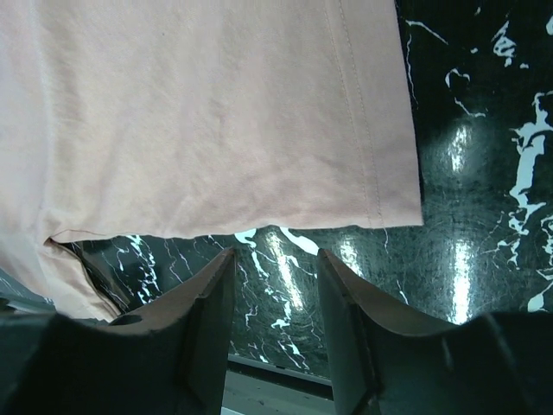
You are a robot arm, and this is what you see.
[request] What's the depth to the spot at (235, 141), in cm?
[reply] Roughly 18.9 cm from the viewpoint.
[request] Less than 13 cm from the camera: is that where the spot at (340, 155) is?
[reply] No
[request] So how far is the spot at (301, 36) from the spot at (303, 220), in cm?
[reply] Around 9.5 cm, point to point.
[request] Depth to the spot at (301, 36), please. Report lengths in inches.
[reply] About 5.6 in from the camera.
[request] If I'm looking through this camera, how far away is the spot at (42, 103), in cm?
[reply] 23.2 cm from the camera.
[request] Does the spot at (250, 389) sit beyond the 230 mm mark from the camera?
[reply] Yes
